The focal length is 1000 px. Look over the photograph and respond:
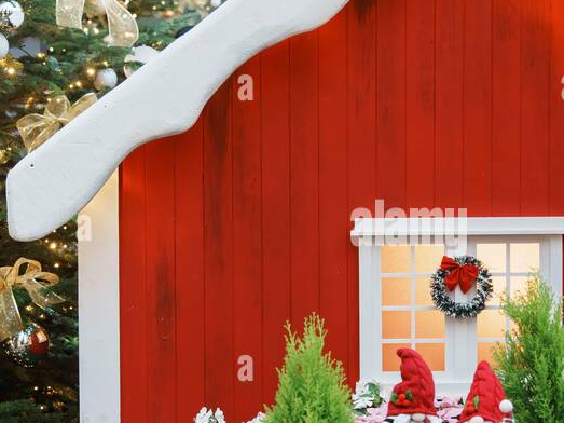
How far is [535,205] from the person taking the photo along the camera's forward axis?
5.49m

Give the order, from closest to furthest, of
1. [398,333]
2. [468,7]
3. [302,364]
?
[302,364] → [468,7] → [398,333]

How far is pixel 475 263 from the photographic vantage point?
5.39m

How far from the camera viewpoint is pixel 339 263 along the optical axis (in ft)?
18.3

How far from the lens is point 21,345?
24.7 feet

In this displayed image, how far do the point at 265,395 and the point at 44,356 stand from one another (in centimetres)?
296

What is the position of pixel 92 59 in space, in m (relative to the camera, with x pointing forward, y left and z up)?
(8.24, 1.47, 1.18)

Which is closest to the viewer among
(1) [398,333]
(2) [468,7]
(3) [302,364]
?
(3) [302,364]

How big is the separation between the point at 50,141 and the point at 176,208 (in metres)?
0.79

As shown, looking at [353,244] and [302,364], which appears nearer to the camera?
[302,364]

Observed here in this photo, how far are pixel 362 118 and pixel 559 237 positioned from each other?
4.21ft

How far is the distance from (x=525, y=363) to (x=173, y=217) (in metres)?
2.09

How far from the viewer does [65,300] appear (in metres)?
7.39

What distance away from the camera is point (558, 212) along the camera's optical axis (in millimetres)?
5479

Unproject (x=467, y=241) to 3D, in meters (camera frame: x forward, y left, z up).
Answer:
(5.56, -1.04, -0.17)

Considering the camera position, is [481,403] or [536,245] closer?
[481,403]

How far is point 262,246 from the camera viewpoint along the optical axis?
5616 millimetres

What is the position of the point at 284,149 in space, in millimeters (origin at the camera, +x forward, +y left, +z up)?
(5614, -20, 339)

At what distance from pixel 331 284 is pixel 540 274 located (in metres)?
1.18

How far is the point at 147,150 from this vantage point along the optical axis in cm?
564

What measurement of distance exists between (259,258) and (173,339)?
2.15ft

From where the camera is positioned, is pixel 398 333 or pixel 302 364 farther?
pixel 398 333

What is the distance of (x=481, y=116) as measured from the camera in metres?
5.53
